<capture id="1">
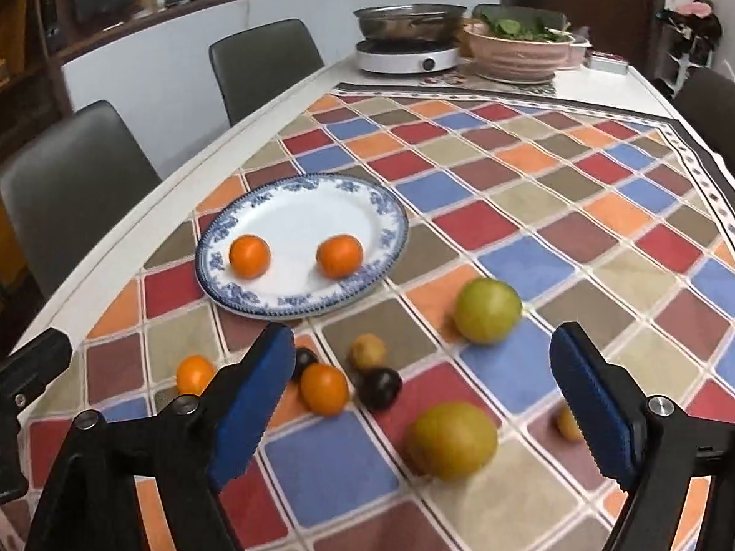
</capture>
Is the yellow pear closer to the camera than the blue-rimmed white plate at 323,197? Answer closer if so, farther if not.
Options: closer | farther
closer
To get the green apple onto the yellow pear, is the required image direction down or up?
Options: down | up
down
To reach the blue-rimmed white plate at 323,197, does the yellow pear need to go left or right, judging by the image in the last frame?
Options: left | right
left
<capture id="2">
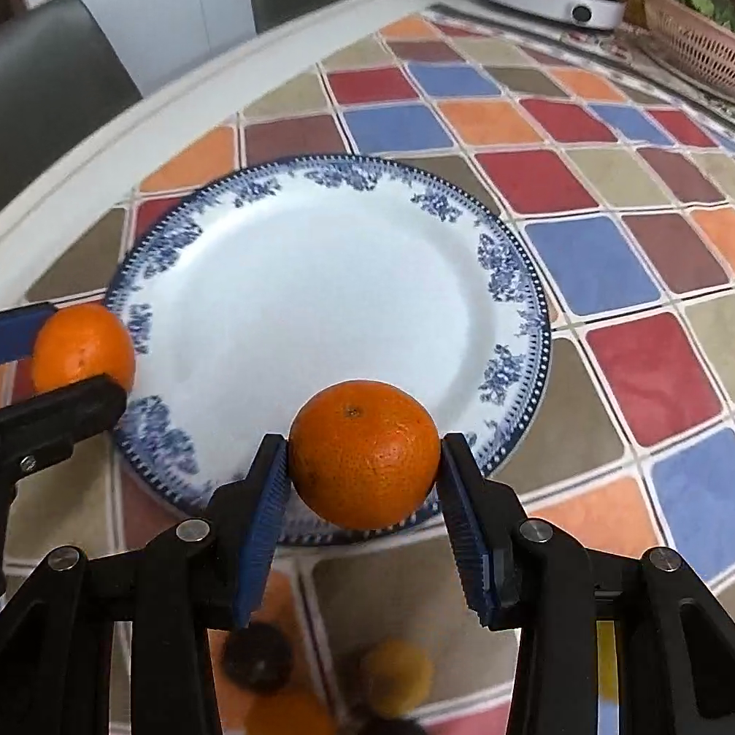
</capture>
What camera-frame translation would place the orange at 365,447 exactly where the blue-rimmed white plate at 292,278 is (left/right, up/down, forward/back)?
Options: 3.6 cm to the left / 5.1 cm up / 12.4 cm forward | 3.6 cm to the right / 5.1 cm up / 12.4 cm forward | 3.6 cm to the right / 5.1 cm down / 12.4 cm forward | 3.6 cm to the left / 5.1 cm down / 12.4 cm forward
3.6 cm to the left / 5.1 cm up / 12.4 cm forward
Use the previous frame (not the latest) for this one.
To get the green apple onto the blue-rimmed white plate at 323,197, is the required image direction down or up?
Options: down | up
up
